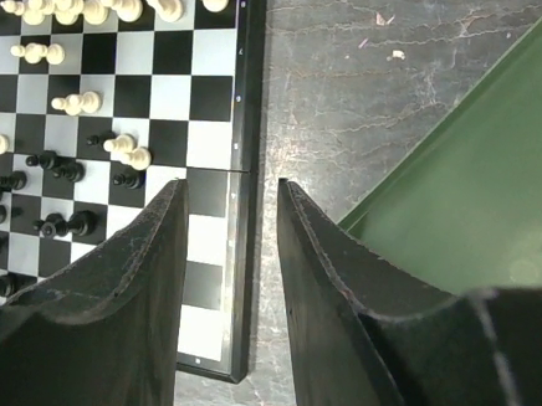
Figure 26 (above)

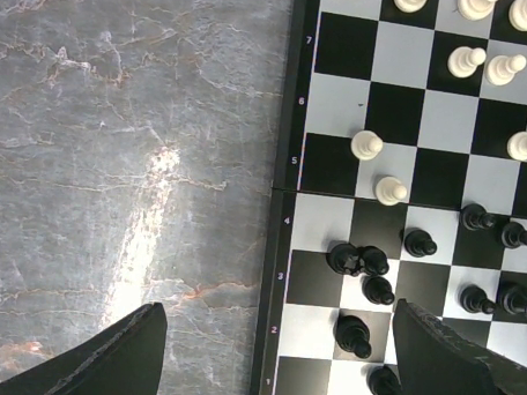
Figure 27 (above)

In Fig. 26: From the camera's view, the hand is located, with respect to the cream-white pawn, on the right.
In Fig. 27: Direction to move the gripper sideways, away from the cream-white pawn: left.
